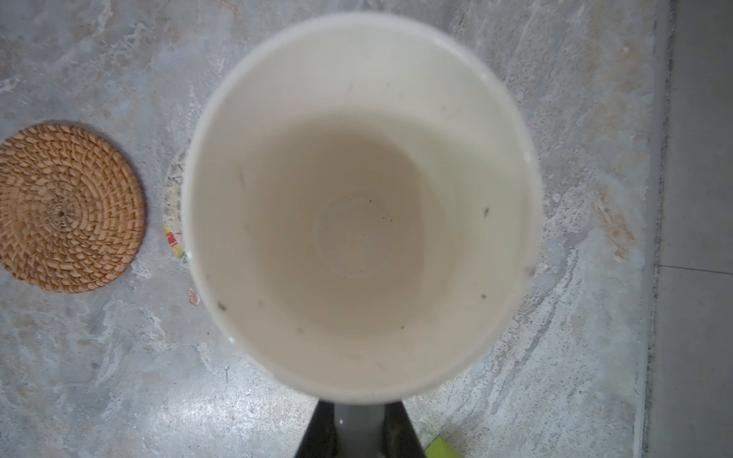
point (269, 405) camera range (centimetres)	19.5
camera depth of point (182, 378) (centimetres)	19.2
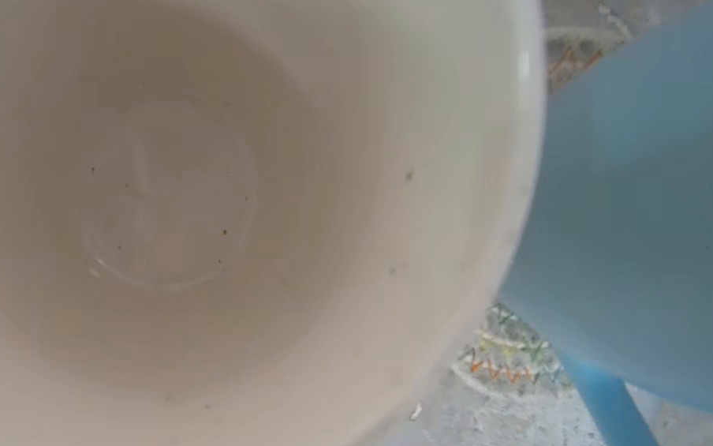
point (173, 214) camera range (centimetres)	14.5
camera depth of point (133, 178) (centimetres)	14.1
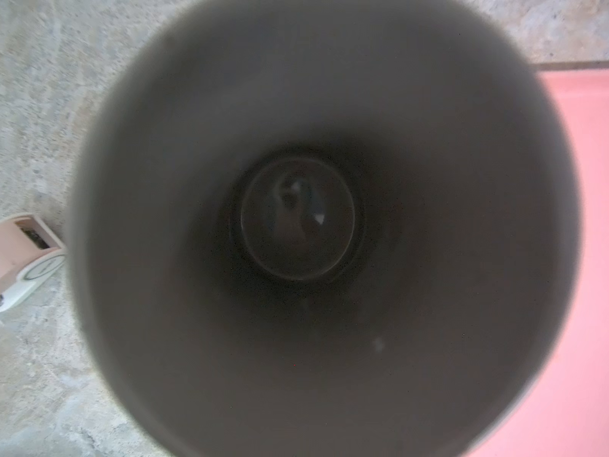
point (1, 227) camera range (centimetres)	12.4
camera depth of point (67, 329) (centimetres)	15.9
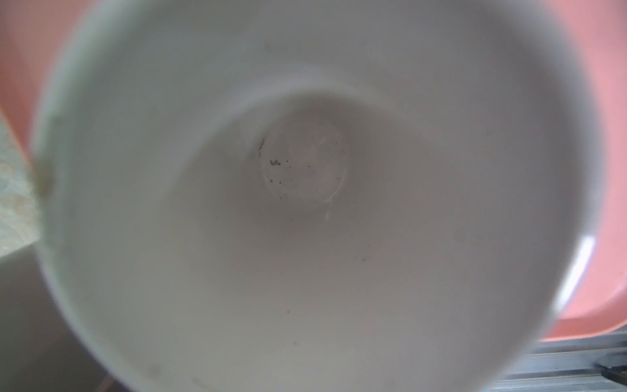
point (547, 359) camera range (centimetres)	18.8
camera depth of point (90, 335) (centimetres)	3.9
